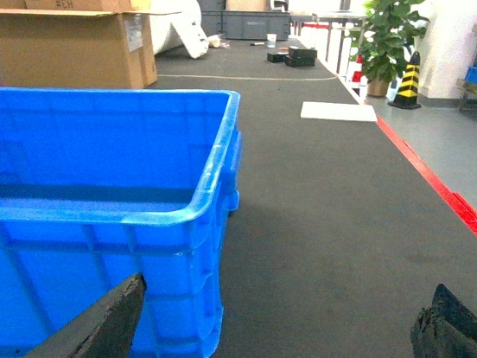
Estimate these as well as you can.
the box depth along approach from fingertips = 11 cm
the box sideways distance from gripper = Left: 13 cm
